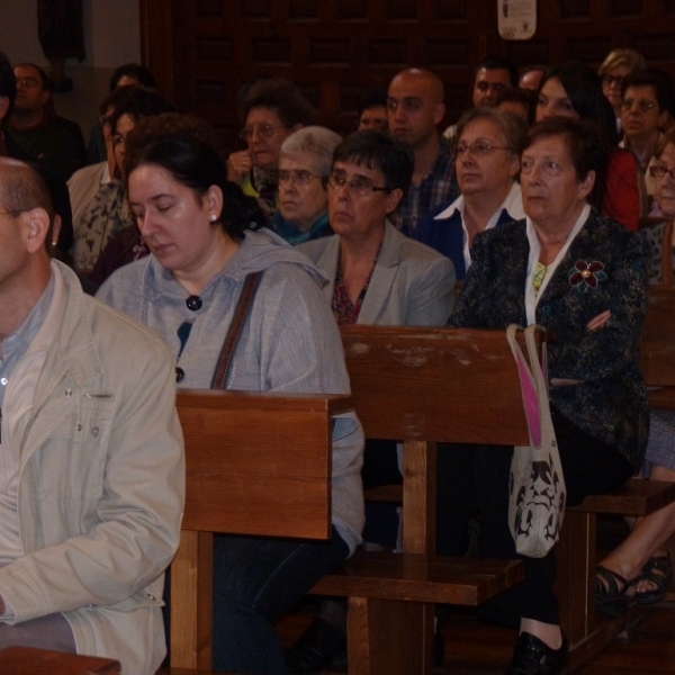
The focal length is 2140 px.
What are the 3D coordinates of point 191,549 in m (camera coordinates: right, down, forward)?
(-0.30, 0.43, 4.34)

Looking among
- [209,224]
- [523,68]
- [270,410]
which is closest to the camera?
[270,410]

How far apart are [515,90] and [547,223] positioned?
13.7 ft

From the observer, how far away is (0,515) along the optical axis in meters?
3.68

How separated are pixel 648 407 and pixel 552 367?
14.9 inches

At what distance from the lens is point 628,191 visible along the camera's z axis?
8329mm

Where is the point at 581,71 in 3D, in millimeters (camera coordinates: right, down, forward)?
(1070, -1169, 9387)

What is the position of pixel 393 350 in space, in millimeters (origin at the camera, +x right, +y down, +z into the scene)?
(146, 34, 5602)

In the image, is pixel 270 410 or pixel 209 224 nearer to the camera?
pixel 270 410

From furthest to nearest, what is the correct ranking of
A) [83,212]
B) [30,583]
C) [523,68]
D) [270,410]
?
[523,68] → [83,212] → [270,410] → [30,583]

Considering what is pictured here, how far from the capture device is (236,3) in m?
14.4

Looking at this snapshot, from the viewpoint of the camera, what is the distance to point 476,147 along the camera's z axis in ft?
25.4

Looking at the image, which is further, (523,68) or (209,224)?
(523,68)

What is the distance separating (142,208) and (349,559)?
3.29 feet

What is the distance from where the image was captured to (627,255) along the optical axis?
6.08m

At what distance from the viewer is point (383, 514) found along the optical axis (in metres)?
6.63

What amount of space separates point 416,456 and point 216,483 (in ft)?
4.05

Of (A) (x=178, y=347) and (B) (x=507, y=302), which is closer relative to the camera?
(A) (x=178, y=347)

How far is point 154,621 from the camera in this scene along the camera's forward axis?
3736mm

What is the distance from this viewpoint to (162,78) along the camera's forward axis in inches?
571

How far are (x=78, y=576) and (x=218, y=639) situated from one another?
1.12 m

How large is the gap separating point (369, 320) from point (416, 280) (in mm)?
190

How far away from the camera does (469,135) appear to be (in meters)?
7.74
